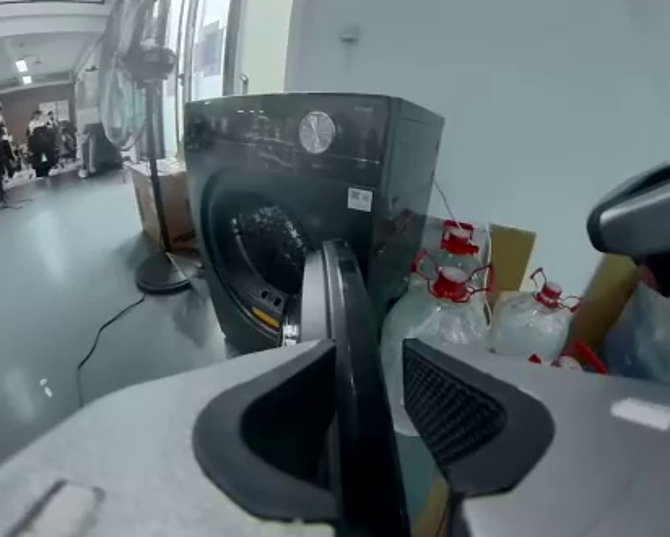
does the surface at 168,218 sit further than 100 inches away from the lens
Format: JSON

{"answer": false}

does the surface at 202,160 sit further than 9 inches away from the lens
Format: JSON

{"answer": true}

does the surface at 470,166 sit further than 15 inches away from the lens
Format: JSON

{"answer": true}

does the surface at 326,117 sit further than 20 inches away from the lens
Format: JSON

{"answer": false}

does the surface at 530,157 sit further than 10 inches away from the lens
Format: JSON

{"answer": true}

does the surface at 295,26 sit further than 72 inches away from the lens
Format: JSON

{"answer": false}

